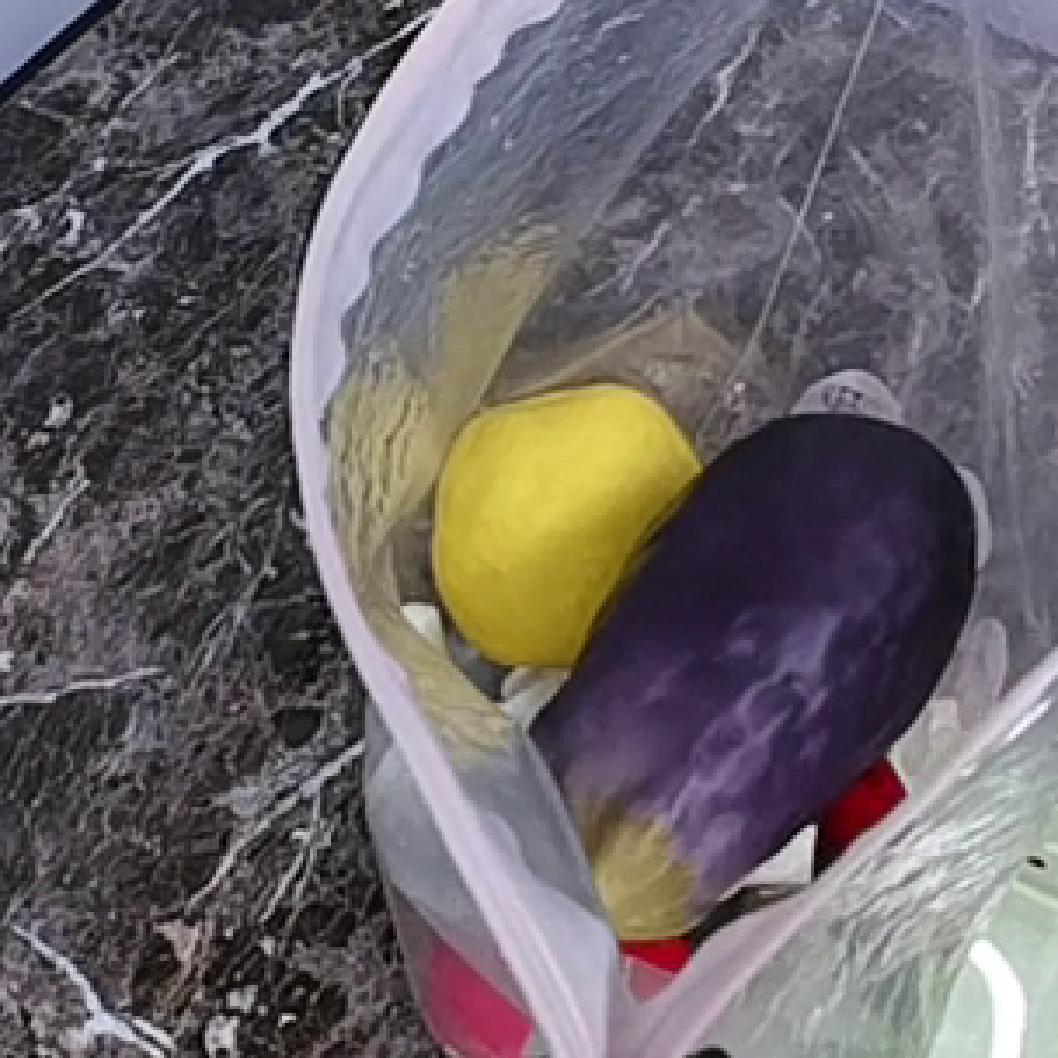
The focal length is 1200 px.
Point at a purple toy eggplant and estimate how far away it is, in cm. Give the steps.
Location: (777, 638)
Edge pixels: (631, 575), (869, 762)
Apparent size = √((869 − 631)² + (762 − 575)²) = 303 px
True size ≈ 5.9 cm
Distance = focal length × true size / apparent size = 1200 × 5.9 / 303 = 23.4 cm
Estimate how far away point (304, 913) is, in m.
0.367
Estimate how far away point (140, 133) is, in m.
0.543
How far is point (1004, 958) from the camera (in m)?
0.362
